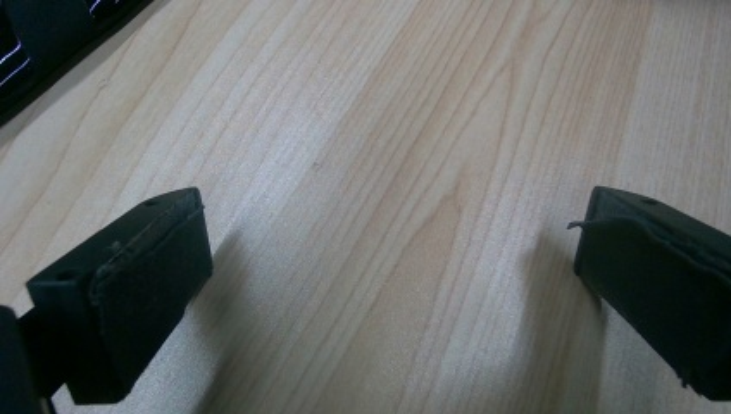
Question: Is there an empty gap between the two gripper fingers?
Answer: Yes, there is.

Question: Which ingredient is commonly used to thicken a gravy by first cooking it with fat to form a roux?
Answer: Flour

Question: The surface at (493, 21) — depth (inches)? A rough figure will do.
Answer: 5in

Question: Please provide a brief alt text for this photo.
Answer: Open black gripper jaws above a wood-grain surface

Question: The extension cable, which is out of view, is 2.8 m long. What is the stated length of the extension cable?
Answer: 2.8 m

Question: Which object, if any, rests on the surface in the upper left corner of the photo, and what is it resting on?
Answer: A dark object, only partly visible, is on the wood-grain surface.

